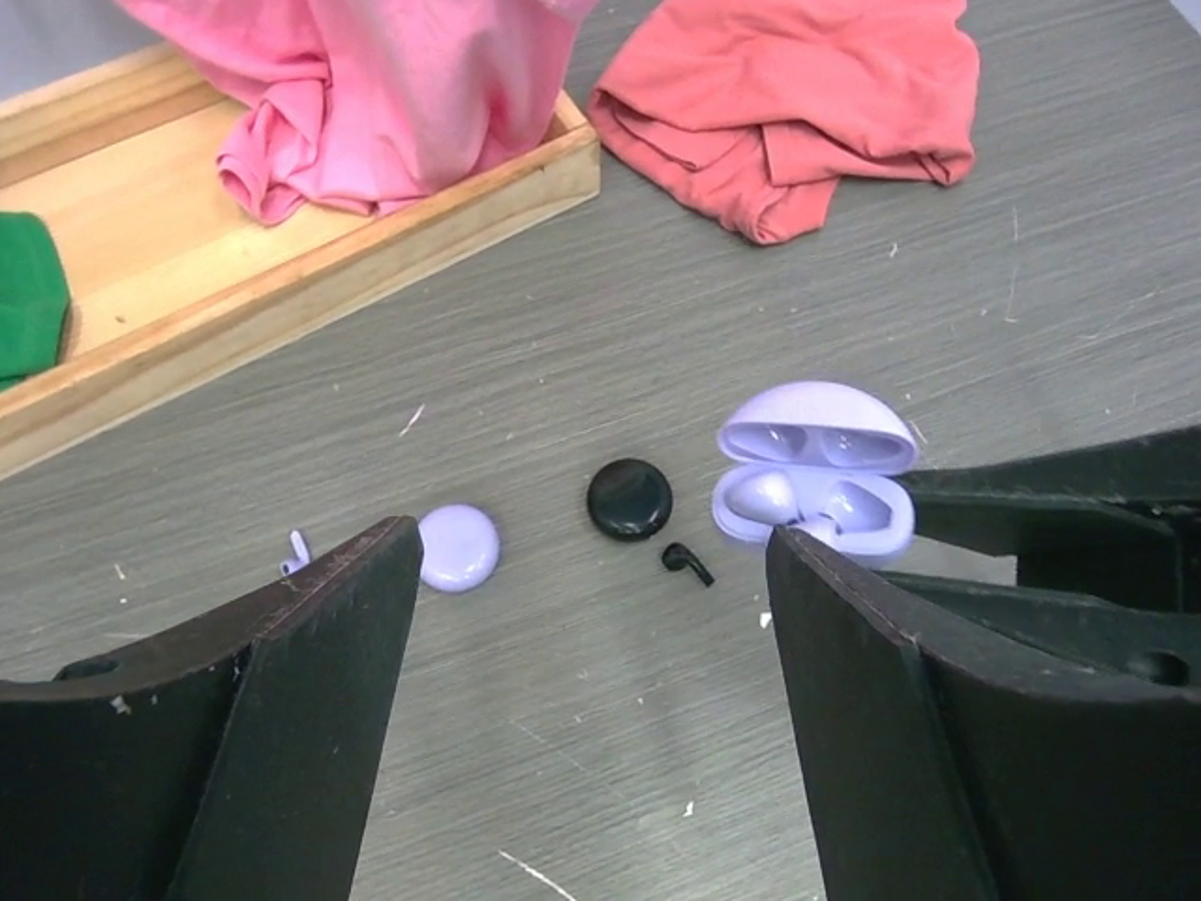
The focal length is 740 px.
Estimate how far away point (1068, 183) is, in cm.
52.3
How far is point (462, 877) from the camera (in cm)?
35.9
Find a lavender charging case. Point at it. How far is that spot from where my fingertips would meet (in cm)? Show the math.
Where the fingertips would meet: pixel (590, 536), depth ≈ 14.9 cm
Lavender charging case: pixel (815, 449), depth ≈ 17.8 cm
Forward = object depth - fingertip depth = 17.8 - 14.9 = 2.9 cm
Right of the fingertips ≈ 5.4 cm
Down from the fingertips ≈ -1.8 cm
Straight-line distance = √(forward² + right² + down²) = √(2.9² + 5.4² + (-1.8)²) = 6.4 cm
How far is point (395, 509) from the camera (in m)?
0.431
